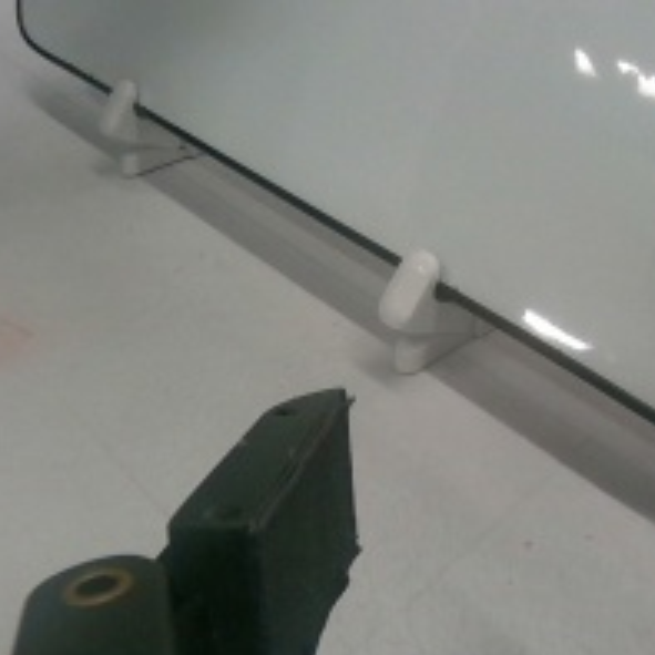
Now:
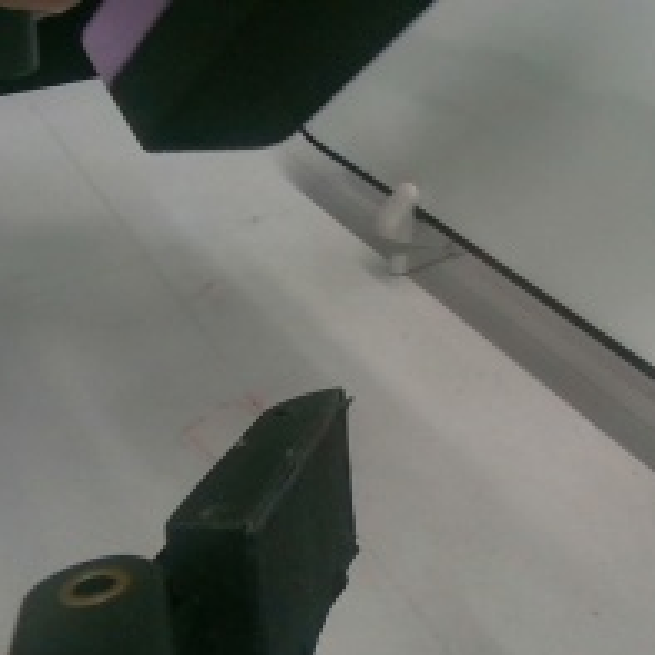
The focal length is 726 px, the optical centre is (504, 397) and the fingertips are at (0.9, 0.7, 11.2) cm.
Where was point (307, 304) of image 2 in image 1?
[31, 207]
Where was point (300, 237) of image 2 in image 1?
[29, 147]
